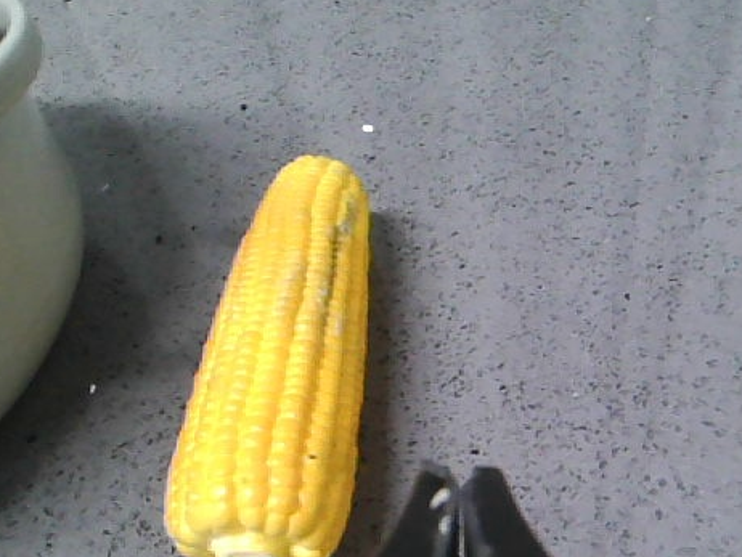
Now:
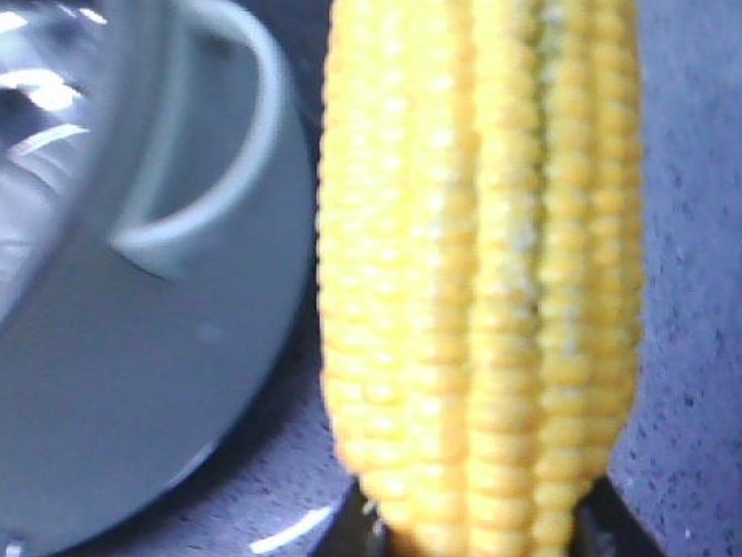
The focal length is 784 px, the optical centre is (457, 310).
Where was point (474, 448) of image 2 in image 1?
moved
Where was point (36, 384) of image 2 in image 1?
out of view
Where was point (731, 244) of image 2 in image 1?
[517, 309]
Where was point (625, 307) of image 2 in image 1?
moved
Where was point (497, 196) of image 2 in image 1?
moved
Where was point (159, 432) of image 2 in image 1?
out of view
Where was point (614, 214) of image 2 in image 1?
moved
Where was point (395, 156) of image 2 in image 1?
moved
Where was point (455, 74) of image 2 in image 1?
moved
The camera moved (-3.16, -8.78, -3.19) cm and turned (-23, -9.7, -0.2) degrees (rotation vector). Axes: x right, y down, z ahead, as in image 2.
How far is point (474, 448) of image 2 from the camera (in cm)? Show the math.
Match in image 1: it moved, so can't triangulate
Estimated depth ≈ 8.9 cm
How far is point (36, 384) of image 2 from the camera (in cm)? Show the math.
Match in image 1: out of view, so can't triangulate
Estimated depth ≈ 20.0 cm
